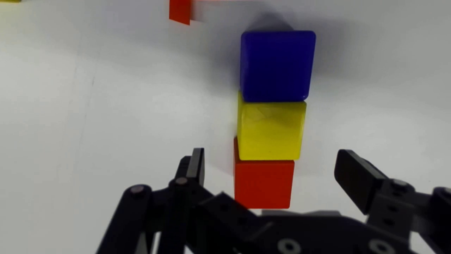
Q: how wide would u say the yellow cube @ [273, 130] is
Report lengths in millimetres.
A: 52 millimetres
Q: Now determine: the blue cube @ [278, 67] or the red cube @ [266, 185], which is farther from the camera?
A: the red cube
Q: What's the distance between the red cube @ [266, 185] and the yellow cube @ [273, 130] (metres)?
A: 0.052 metres
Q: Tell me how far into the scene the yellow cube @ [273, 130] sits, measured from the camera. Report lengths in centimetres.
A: 19.0 centimetres
